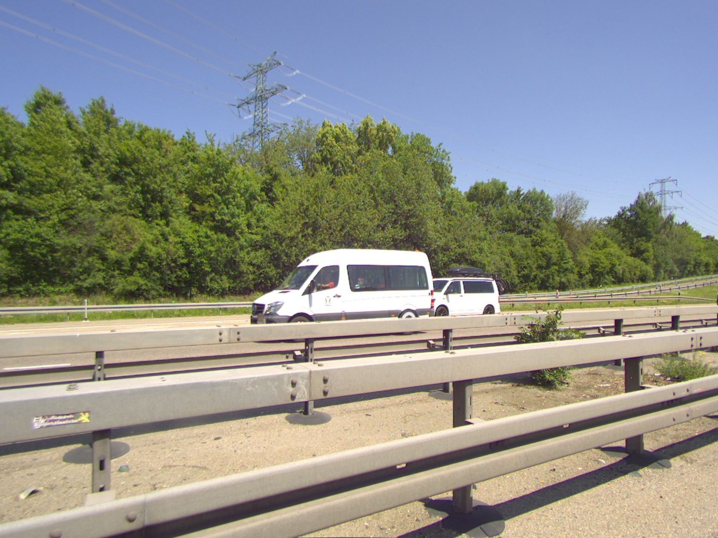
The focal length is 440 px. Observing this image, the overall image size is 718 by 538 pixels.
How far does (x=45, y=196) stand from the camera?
25.3 meters

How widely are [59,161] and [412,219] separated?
88.9 ft

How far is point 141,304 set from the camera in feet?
78.9

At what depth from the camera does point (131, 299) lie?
2748 cm

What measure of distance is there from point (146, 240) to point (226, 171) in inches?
307

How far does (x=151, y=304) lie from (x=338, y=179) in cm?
1858

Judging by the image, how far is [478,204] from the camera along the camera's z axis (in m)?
60.7

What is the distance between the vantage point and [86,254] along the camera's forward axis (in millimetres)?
25995

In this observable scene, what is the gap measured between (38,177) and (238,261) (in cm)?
1290

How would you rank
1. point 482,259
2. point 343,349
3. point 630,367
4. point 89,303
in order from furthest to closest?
point 482,259 > point 89,303 > point 343,349 > point 630,367

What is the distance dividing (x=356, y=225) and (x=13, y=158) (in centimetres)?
2346

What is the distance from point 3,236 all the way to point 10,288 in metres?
2.78

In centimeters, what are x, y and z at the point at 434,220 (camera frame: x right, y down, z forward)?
(733, -453, 4305)

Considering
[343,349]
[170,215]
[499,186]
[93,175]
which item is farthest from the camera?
[499,186]

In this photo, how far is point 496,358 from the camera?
8.30 m

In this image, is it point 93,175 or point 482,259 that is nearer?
point 93,175

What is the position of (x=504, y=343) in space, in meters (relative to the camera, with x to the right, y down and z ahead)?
(2.25, 1.12, 6.91)

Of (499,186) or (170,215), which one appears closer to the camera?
(170,215)

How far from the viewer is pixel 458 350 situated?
636cm

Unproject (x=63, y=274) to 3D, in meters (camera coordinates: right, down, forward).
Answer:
(-17.67, 0.29, 26.01)

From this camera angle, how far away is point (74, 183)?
27.5 metres

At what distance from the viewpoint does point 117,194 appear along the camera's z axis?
3081 centimetres

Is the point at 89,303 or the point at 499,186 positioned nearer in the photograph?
the point at 89,303
